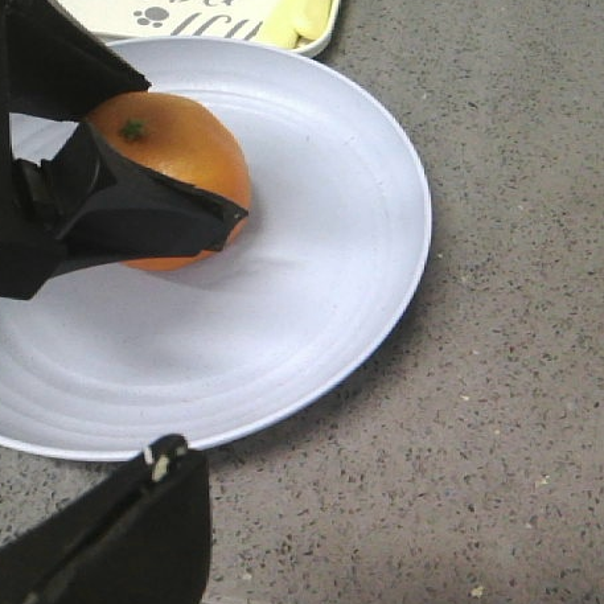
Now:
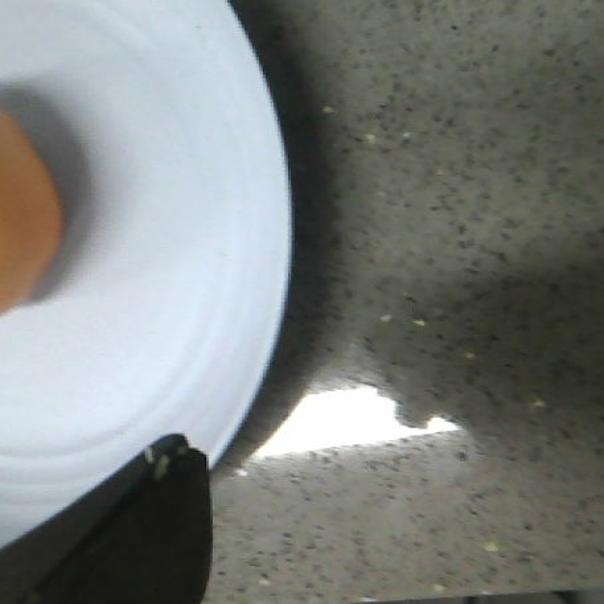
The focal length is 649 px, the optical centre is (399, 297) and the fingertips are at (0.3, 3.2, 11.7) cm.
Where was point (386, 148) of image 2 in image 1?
[472, 288]
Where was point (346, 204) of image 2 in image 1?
[434, 310]
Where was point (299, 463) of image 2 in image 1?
[327, 476]
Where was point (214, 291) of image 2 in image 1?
[316, 327]
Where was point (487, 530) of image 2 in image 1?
[475, 577]
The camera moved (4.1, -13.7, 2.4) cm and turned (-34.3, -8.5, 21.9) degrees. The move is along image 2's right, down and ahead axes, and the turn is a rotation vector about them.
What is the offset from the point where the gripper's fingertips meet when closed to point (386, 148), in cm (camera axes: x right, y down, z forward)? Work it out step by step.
Match in image 1: (472, 288)
Lens distortion: small
Corrected for the turn = (472, 288) rotated by (34.3, 8.5, -21.9) degrees = (502, -216)
Parallax in y = -216 - 148 = -364 px
Pixels from centre = -216 - 297 = -513 px
Depth = (focal length × move down - pixels from centre × move ahead) / parallax = (649 × (-13.7) - (-513) × 2.4) / (-364) = (-8891.3 - (-1231.2)) / (-364) = -7660.1 / (-364) = 21.0 cm
Right of the camera = (x - centre x) × depth / focal length = (386 - 399) × 21.0 / 649 = -0.4 cm
Down from the camera = (y - centre y) × depth / focal length = (148 - 297) × 21.0 / 649 = -4.8 cm
From the fingertips = (right, down, depth) - fingertips = (-0.4, -4.8, 21.0) - (0.3, 3.2, 11.7) = (-0.7, -8.0, 9.3) cm
Between the fingers? no
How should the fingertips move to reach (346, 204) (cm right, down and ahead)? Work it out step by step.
Match in image 1: (434, 310)
Lens distortion: small
Corrected for the turn = (434, 310) rotated by (34.3, 8.5, -21.9) degrees = (466, -162)
Parallax in y = -162 - 204 = -366 px
Pixels from centre = -162 - 297 = -459 px
Depth = (focal length × move down - pixels from centre × move ahead) / parallax = (649 × (-13.7) - (-459) × 2.4) / (-366) = (-8891.3 - (-1101.6)) / (-366) = -7789.7 / (-366) = 21.3 cm
Right of the camera = (x - centre x) × depth / focal length = (346 - 399) × 21.3 / 649 = -1.7 cm
Down from the camera = (y - centre y) × depth / focal length = (204 - 297) × 21.3 / 649 = -3.1 cm
From the fingertips = (right, down, depth) - fingertips = (-1.7, -3.1, 21.3) - (0.3, 3.2, 11.7) = (-2.0, -6.3, 9.6) cm
Between the fingers? no
